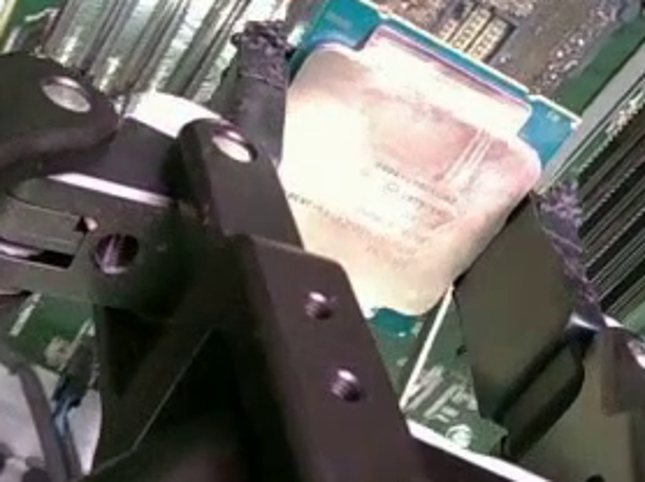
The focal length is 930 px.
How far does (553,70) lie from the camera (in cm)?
20.2

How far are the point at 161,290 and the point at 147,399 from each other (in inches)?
0.66

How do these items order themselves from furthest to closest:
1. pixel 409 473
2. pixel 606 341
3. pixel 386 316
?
pixel 386 316, pixel 606 341, pixel 409 473

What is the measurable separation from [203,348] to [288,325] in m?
0.012

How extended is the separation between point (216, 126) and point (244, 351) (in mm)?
41

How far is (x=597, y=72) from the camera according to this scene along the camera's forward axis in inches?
8.01

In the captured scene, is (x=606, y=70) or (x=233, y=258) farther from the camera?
(x=606, y=70)

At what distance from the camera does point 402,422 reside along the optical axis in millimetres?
78

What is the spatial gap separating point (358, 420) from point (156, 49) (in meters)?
0.144

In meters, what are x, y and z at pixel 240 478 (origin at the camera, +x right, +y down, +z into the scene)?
(-0.007, 0.019, 0.073)

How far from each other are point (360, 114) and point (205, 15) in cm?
7.1

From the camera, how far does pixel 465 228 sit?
15.2cm

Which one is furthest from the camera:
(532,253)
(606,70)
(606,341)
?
(606,70)

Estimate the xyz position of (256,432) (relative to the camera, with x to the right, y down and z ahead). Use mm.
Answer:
(-5, 16, 75)

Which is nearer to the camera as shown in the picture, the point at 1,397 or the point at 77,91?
the point at 77,91

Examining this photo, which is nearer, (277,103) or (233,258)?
(233,258)

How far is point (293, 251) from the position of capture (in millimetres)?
92

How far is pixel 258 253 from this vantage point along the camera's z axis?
8.8 cm

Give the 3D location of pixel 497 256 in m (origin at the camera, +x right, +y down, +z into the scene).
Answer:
(0.029, 0.002, 0.151)

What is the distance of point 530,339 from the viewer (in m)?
0.133

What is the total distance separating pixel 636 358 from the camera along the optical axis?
121 mm

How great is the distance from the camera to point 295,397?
73mm

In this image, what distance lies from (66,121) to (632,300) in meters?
0.179
